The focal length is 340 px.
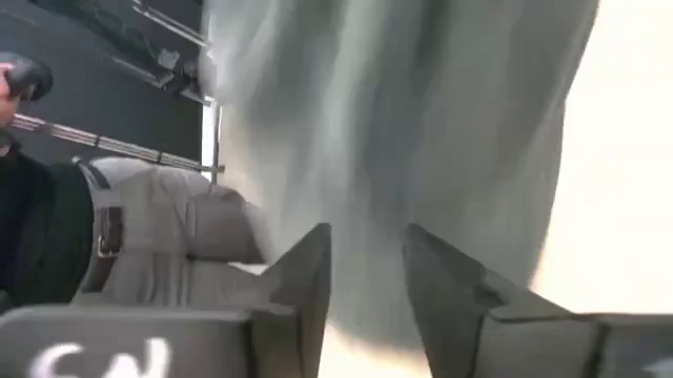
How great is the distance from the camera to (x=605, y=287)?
0.33 meters

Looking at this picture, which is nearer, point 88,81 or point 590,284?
point 590,284

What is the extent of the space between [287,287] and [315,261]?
0.01 metres

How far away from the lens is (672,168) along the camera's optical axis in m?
0.31

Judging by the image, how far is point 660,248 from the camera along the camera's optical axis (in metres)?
0.31

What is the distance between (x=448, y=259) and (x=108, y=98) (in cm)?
264.5

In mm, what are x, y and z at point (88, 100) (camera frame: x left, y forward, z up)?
(1521, 2096, 544)

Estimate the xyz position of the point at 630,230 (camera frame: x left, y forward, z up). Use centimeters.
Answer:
(-28.2, 32.3, -4.1)

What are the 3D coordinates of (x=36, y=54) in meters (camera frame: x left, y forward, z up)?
(1.701, 1.932, 0.765)

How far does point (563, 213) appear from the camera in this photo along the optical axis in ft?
1.18

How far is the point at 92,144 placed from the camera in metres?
2.08

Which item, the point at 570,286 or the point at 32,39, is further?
the point at 32,39

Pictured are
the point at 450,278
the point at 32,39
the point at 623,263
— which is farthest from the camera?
the point at 32,39

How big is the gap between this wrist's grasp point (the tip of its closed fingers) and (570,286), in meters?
0.34

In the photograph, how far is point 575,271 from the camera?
34.3cm

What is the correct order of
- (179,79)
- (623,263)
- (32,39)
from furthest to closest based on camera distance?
(32,39) > (179,79) > (623,263)

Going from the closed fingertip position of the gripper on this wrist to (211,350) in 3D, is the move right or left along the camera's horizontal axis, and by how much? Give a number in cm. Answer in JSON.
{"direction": "left", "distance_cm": 2.3}

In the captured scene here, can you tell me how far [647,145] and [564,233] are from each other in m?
0.11

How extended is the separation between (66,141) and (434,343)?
8.333ft

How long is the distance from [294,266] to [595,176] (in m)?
0.39

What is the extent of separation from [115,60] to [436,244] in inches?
108.58

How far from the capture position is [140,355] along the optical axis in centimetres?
3.6

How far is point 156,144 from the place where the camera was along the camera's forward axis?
2.38 meters

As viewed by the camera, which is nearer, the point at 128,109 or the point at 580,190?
the point at 580,190

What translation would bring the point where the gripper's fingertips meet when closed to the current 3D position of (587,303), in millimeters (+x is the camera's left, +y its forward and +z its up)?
(-238, 223, -96)

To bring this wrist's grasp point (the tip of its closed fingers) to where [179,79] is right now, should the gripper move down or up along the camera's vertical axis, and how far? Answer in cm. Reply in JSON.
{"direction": "up", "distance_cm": 25.5}

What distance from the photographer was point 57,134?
6.473 feet
